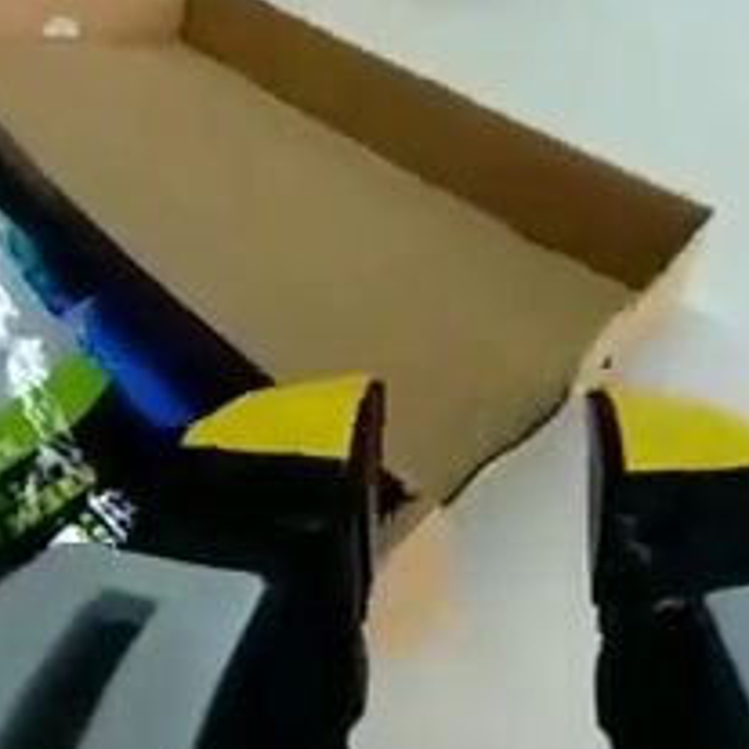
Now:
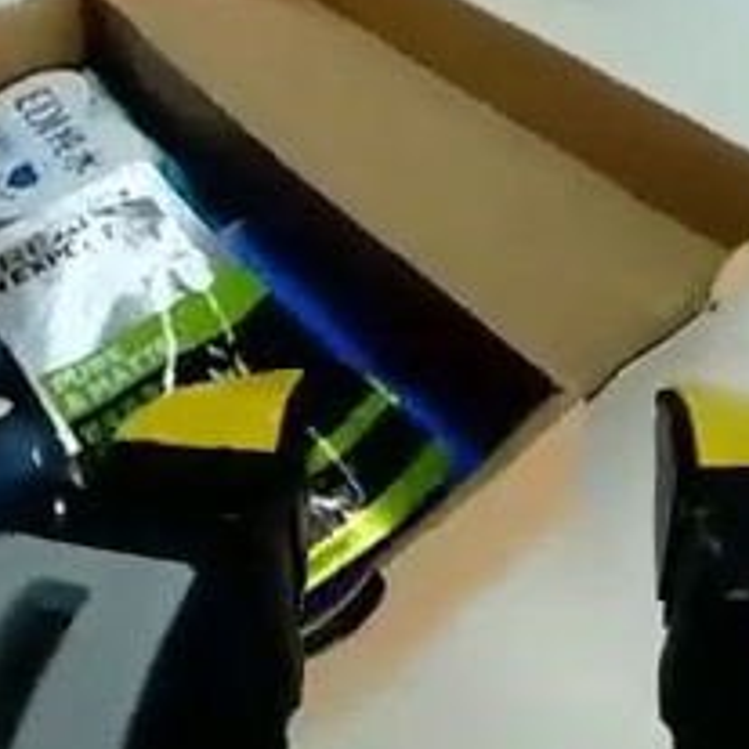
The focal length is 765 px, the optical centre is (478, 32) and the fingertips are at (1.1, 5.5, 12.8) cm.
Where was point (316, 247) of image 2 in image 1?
[160, 331]
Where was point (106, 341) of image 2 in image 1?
out of view
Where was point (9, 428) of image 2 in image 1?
out of view
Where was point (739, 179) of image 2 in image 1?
[639, 211]
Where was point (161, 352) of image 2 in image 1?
[7, 455]
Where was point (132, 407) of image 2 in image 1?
out of view
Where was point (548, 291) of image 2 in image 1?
[425, 356]
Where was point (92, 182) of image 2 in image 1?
out of view
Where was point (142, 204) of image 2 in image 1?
out of view
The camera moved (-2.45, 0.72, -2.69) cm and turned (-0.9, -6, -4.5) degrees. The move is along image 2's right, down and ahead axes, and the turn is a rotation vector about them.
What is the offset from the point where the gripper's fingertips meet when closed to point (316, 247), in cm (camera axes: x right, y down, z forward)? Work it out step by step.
In image 1: (160, 331)
Lens distortion: too large to triangulate
Depth ≈ 22.6 cm
Right of the camera ≈ -5.0 cm
Down from the camera ≈ 6.6 cm
From the fingertips = (right, down, depth) − fingertips = (-5.0, 6.6, 22.6) − (1.1, 5.5, 12.8) = (-6.1, 1.1, 9.8) cm
Would the fingertips close on that exact spot? no
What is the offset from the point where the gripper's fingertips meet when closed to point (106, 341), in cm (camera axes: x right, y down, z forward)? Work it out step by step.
In image 1: out of view, so can't triangulate
Depth ≈ 18.7 cm
Right of the camera ≈ -10.6 cm
Down from the camera ≈ 8.8 cm
From the fingertips = (right, down, depth) − fingertips = (-10.6, 8.8, 18.7) − (1.1, 5.5, 12.8) = (-11.7, 3.3, 5.9) cm
Would the fingertips close on that exact spot? no
